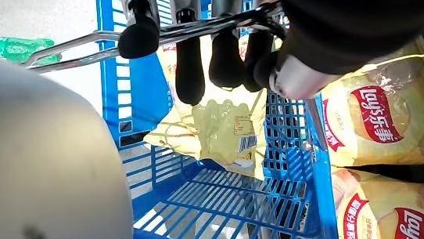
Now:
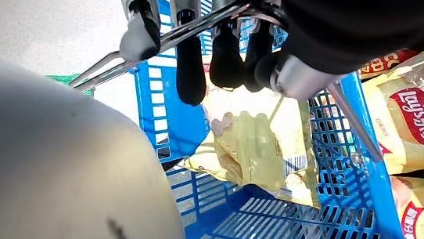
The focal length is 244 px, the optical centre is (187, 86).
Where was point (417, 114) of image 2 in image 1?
[374, 112]
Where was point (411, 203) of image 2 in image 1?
[356, 195]
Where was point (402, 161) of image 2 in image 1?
[354, 155]
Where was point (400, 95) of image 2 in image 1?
[361, 91]
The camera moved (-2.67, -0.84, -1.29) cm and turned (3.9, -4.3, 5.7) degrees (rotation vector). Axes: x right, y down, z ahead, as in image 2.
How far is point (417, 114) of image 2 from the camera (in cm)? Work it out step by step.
In image 1: (374, 112)
Lens distortion: small
With the camera's turn undone = (374, 112) rotated by (-3.9, 4.3, -5.7) degrees = (409, 110)
Shift in x = 409 − 417 = -8 px, too small to triangulate
Depth by eye ≈ 39.2 cm
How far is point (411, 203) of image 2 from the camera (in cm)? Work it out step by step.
In image 1: (356, 195)
Lens distortion: small
With the camera's turn undone = (356, 195) rotated by (-3.9, 4.3, -5.7) degrees = (403, 203)
Shift in x = 403 − 411 = -8 px, too small to triangulate
Depth by eye ≈ 40.1 cm
